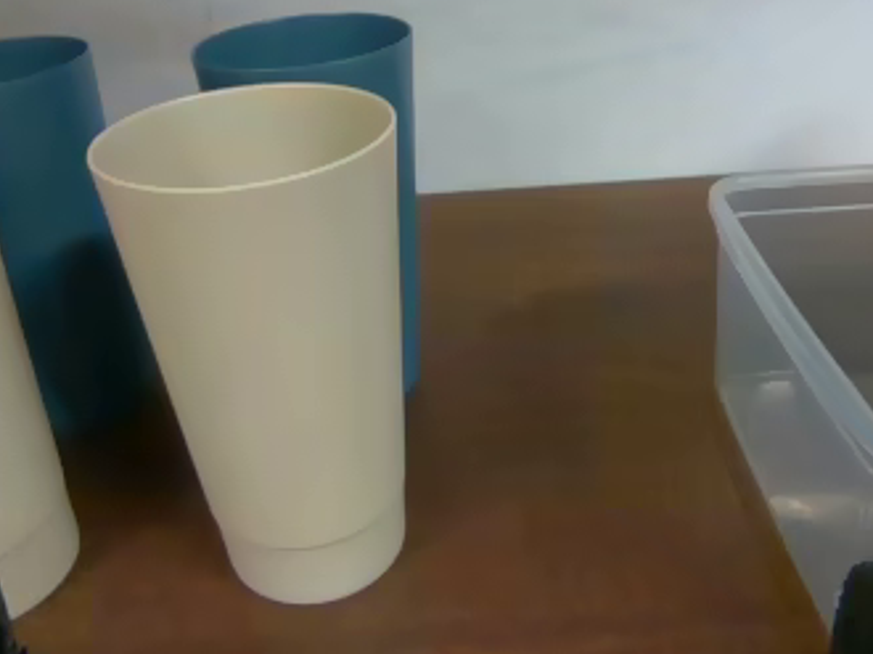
[INFO] horizontal and vertical gripper correction for the blue cup located at (11, 86) (inches; count right and down as positive): -6.3, -0.2
[INFO] fingertips to the container located at (850, 329) (inches): 13.8
[INFO] measured depth of the blue cup located at (11, 86) (inches): 12.8
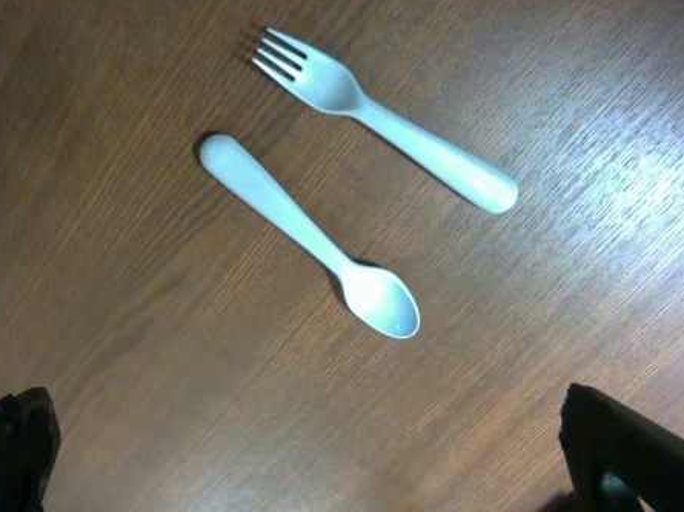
[INFO] horizontal and vertical gripper correction for the pale fork located at (317, 79) (inches; positive means right and down): 0.4, -1.5
[INFO] measured depth of the pale fork located at (317, 79) (inches): 9.9
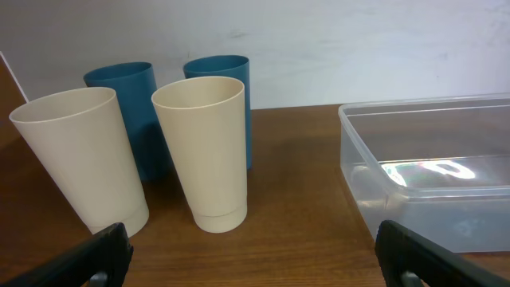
[INFO] measured depth of the blue cup located at (142, 122) (inches): 14.1
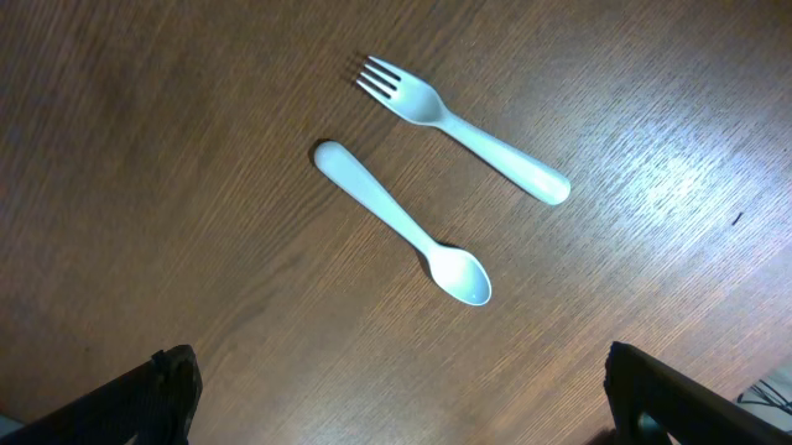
[INFO] measured depth of the pale fork located at (402, 92) (inches): 9.8
